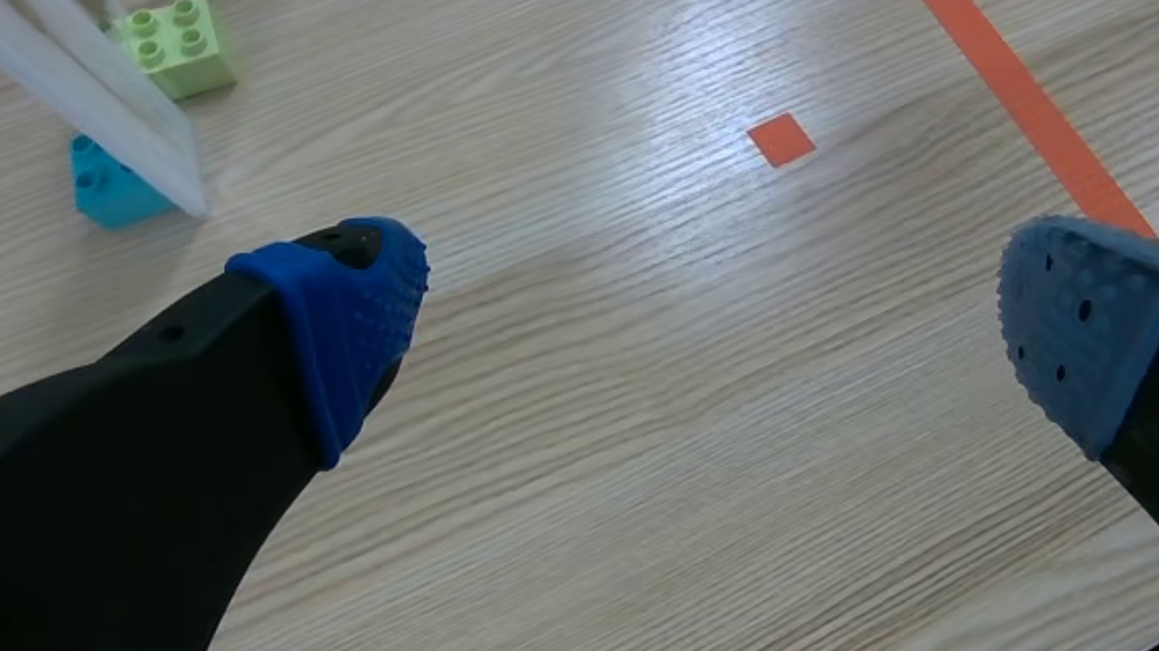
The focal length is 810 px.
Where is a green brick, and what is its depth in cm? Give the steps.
Position in the image: (180, 47)
Opposite edges: (159, 8), (190, 97)
Apparent size = √((190 - 159)² + (97 - 8)²) = 94 px
Actual size ≈ 3.7 cm
Depth = focal length · actual size / apparent size = 810 · 3.7 / 94 = 31.9 cm
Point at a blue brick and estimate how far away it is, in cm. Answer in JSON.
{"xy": [119, 180], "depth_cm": 28.9}
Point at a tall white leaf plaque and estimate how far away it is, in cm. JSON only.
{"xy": [82, 72], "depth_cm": 24.9}
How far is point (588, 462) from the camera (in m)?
0.271
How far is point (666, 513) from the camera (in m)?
0.265
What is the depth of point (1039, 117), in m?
0.326
